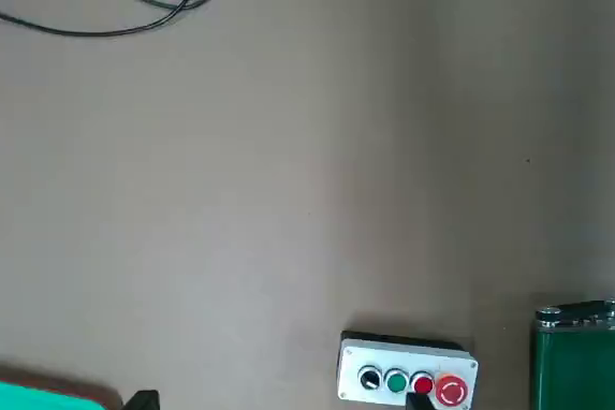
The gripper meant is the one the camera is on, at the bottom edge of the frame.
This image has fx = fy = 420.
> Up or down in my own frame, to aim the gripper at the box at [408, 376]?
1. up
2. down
2.
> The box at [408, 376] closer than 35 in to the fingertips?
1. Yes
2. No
1.
